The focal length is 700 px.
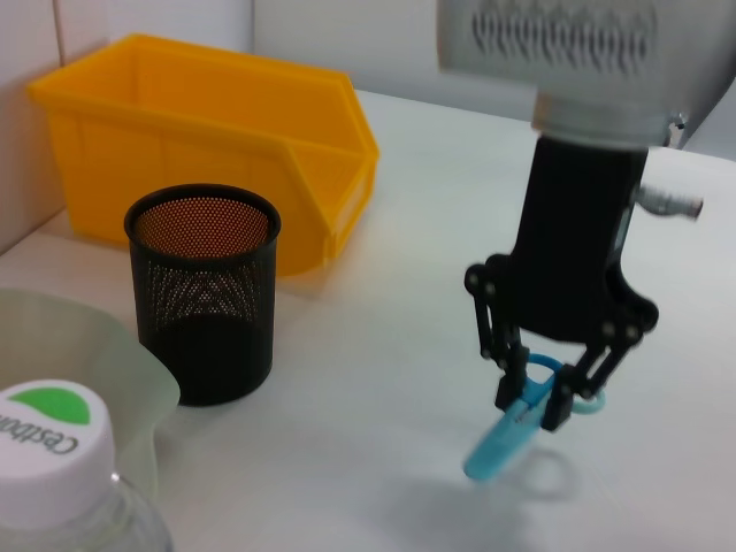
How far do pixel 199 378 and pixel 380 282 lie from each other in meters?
0.18

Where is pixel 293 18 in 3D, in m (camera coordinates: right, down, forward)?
(-0.083, -0.325, 0.882)

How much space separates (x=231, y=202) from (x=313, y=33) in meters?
0.54

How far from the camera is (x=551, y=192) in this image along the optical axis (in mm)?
282

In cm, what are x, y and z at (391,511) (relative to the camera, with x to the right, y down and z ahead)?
(1.6, 12.0, 36.2)

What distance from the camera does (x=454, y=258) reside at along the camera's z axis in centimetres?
56.8

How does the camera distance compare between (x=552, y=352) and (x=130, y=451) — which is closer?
(x=130, y=451)

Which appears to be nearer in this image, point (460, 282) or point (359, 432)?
point (359, 432)

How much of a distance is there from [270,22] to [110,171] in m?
0.47

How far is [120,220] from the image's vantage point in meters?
0.52

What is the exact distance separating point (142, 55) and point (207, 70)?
0.185 ft

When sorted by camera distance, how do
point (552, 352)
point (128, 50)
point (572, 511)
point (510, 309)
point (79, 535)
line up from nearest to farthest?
point (79, 535)
point (510, 309)
point (572, 511)
point (552, 352)
point (128, 50)

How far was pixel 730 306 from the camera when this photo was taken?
1.803 feet

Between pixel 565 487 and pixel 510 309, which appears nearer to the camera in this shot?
pixel 510 309

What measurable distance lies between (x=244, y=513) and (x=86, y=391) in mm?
207

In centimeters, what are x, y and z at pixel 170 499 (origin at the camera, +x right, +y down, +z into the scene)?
(-9.5, 11.2, 35.6)

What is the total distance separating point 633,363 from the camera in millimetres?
480

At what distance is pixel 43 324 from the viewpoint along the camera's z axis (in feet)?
1.28

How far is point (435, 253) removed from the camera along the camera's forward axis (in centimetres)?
57.2

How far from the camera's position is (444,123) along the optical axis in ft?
2.63

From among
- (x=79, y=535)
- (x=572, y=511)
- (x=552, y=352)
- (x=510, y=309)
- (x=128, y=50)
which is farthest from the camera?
(x=128, y=50)

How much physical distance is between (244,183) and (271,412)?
15.5 cm

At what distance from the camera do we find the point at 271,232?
0.39 meters
